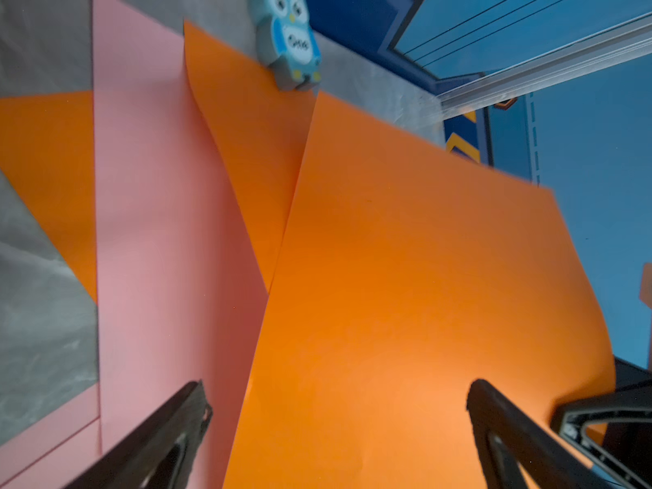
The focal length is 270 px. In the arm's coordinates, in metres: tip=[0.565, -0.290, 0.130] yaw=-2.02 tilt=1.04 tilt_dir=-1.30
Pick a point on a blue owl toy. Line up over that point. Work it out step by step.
Blue owl toy: at (291, 42)
Spot straight below the gripper: (248, 366)
Error right in the image ≈ 0.050 m
Error up in the image ≈ 0.209 m
Image right, in the arm's axes = (cos(yaw), sin(yaw)) = (cos(-2.02), sin(-2.02)) = (-0.434, -0.901)
Image up, in the arm's axes = (-sin(yaw), cos(yaw)) = (0.901, -0.434)
Move = error right × image right + error up × image up = 0.050 × (-0.434, -0.901) + 0.209 × (0.901, -0.434) = (0.167, -0.136) m
Target = tip + move = (0.565, -0.290) + (0.167, -0.136) = (0.732, -0.426) m
Length of the move = √(0.167² + (-0.136)²) = 0.215 m
Already lined up (within 0.02 m)? 0.215 ≥ 0.02, so no
